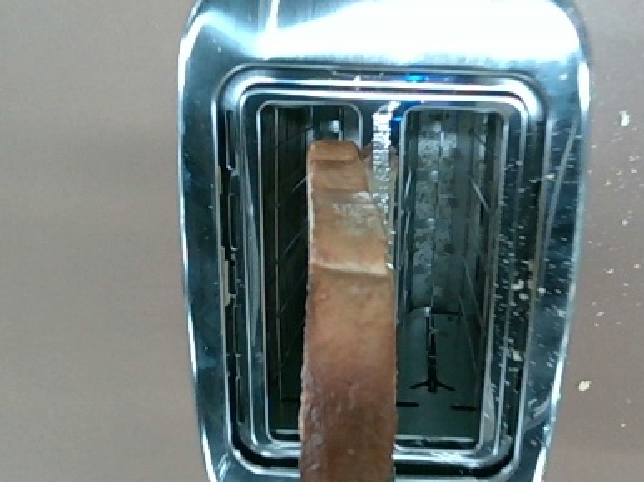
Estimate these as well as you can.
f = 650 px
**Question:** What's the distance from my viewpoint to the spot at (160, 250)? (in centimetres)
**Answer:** 45 centimetres.

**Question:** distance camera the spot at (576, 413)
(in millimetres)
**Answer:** 442 millimetres.

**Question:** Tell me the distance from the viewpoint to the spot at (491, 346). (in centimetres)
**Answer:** 25 centimetres.

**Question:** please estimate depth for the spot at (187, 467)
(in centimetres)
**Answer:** 50 centimetres.

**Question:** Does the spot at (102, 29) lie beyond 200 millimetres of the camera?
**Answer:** Yes.

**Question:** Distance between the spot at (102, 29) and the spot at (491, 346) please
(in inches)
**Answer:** 12 inches.

